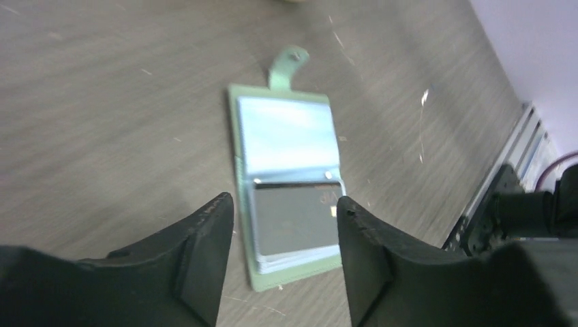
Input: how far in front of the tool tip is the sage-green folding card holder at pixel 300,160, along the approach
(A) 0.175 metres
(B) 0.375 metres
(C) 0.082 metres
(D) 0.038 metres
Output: C
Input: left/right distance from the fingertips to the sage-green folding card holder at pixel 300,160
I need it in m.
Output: Right: 0.012 metres
